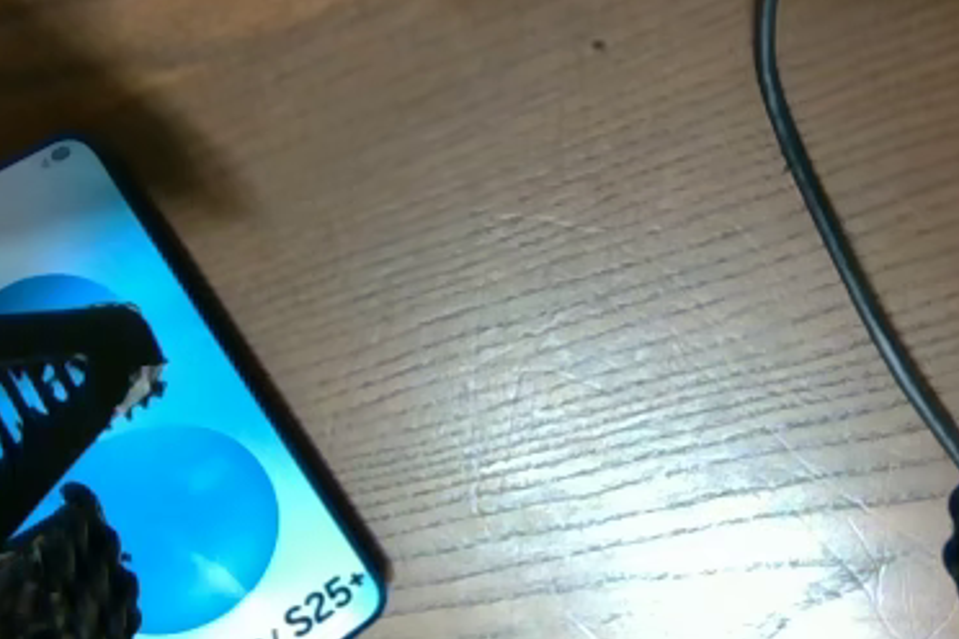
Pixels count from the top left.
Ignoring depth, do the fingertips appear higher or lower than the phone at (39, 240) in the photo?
lower
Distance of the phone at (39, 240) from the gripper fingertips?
17.6 centimetres
